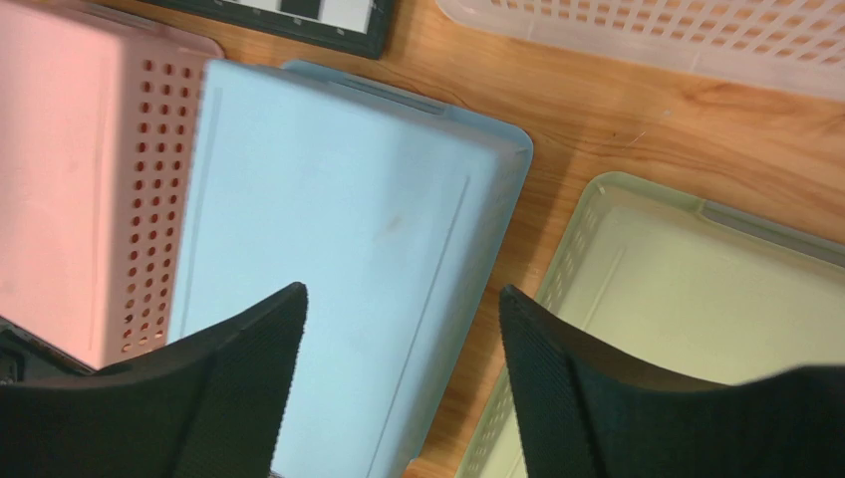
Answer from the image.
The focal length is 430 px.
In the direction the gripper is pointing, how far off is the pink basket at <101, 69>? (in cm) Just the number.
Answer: 18.8
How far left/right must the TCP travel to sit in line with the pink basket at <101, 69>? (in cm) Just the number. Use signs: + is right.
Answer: -20.8
